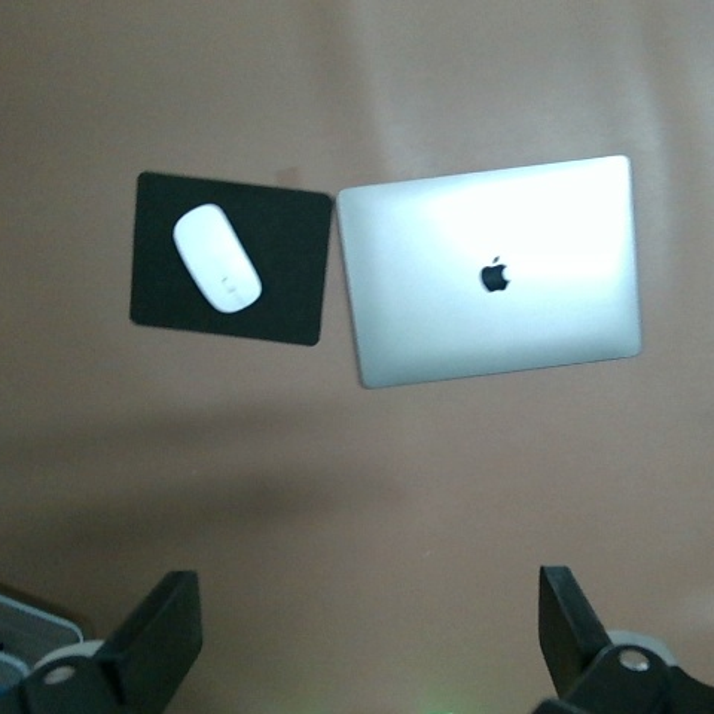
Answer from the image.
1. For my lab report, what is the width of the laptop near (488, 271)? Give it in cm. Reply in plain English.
The laptop near (488, 271) is roughly 20.9 cm across.
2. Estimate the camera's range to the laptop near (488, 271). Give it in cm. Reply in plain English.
The camera sees the laptop near (488, 271) at a depth of 60.7 cm.
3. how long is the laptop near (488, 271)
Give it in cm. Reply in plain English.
The longest visible dimension of the laptop near (488, 271) is 30.4 cm.
